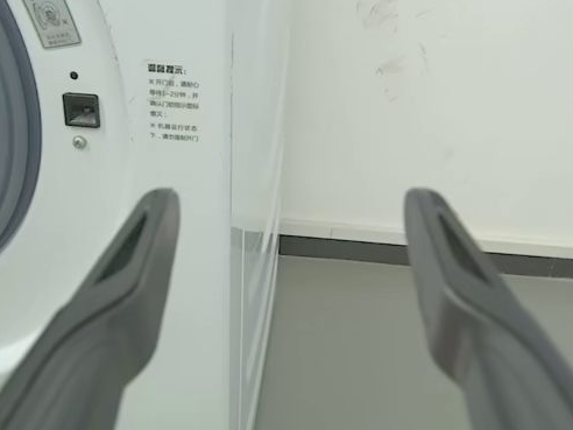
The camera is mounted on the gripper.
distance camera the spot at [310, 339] 90.1 cm.
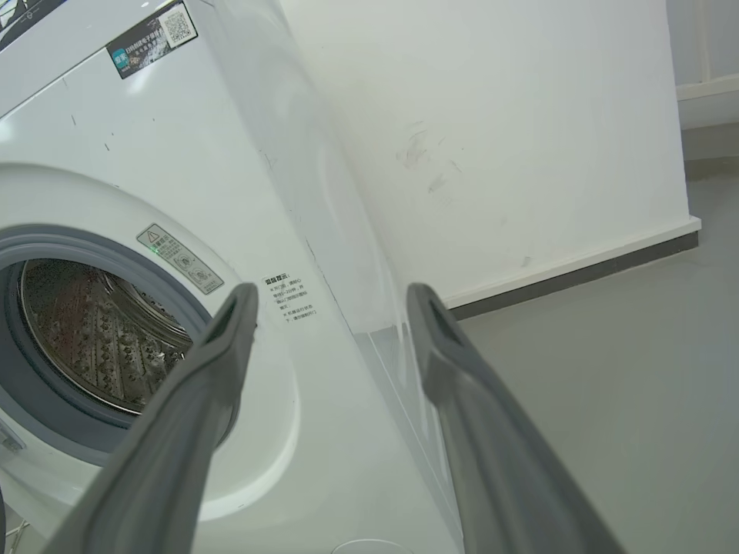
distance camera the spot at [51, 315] 54.0 cm.
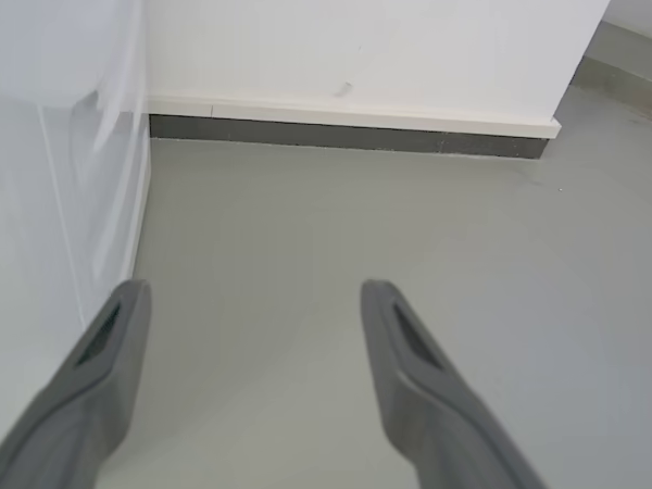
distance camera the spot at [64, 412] 7.4 cm.
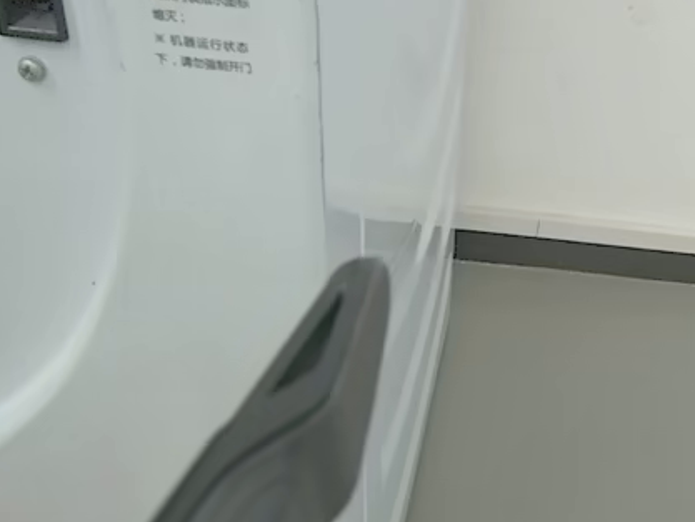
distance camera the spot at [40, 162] 33.2 cm.
